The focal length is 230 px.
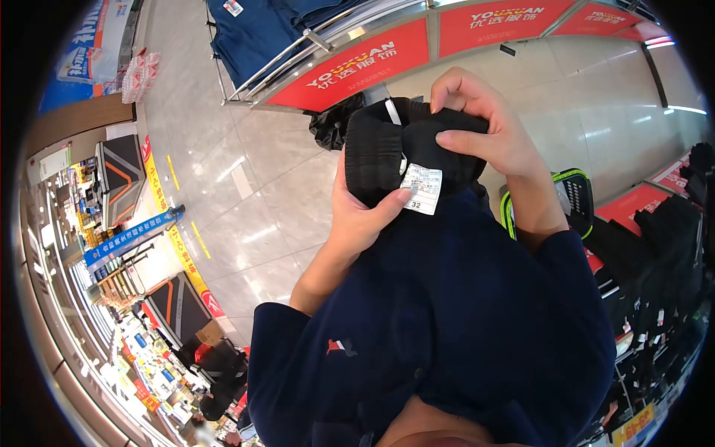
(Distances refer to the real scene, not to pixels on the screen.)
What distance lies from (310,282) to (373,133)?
9.42 inches

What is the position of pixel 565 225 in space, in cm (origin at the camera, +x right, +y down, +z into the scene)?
(28.3, 0.1, 24.5)

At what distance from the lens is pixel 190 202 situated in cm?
226.3

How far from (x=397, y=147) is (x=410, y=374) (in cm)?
19.9

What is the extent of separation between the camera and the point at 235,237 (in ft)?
6.99

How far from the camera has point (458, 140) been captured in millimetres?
171

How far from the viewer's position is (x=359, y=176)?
0.20 metres

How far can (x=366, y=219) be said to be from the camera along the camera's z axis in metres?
0.22

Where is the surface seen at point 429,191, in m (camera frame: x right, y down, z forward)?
(0.052, -0.031, 0.201)

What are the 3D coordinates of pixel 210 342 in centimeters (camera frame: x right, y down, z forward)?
(-283.5, 207.6, 293.3)

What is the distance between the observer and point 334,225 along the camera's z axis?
251mm

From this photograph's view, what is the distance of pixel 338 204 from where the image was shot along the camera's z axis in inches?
9.07

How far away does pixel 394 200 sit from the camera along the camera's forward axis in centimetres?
20.2

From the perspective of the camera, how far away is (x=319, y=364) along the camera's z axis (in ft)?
0.68
